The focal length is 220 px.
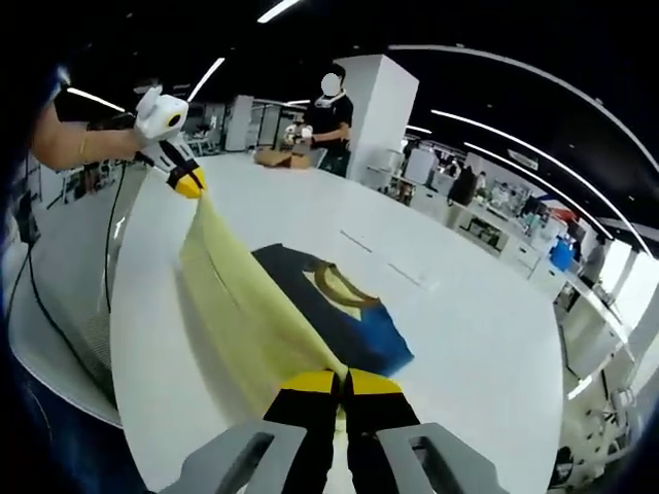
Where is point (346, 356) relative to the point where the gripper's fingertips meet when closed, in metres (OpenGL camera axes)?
(0.000, -0.059, -0.135)

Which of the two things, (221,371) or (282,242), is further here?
(282,242)

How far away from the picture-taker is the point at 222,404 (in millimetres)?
170

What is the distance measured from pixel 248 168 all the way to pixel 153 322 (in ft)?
3.687

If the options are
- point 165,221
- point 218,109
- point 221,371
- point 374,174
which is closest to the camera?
point 221,371

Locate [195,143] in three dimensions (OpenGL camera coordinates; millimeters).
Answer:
(-3221, 2798, -3533)

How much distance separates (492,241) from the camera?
350.2cm

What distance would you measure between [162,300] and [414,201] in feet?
7.706

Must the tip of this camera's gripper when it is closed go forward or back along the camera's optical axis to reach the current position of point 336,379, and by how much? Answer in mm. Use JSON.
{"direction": "back", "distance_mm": 32}

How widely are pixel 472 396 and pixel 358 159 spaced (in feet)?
9.214

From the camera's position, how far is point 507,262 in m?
1.653

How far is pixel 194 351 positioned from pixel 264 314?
5.57 inches

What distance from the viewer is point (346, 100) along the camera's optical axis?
127.2 cm

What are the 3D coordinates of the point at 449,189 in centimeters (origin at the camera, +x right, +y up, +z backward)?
(115.7, 80.5, -194.8)

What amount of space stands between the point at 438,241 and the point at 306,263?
0.540m

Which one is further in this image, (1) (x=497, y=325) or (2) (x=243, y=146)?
(2) (x=243, y=146)

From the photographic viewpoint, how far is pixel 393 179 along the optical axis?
2536 mm

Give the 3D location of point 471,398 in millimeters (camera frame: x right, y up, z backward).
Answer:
(193, -191, -229)

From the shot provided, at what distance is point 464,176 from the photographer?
177.9 cm

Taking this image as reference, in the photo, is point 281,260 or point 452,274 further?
point 452,274

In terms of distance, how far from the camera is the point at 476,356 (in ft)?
0.992

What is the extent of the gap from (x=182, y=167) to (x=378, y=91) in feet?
9.292

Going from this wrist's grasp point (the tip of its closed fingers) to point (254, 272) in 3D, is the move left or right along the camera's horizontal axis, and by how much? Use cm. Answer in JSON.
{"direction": "left", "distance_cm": 8.2}

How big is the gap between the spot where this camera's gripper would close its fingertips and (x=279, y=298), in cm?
7.0

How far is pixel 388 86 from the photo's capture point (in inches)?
80.50

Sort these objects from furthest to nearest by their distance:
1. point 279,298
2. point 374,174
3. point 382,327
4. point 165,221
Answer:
point 374,174 → point 165,221 → point 382,327 → point 279,298

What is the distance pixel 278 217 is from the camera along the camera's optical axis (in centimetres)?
58.3
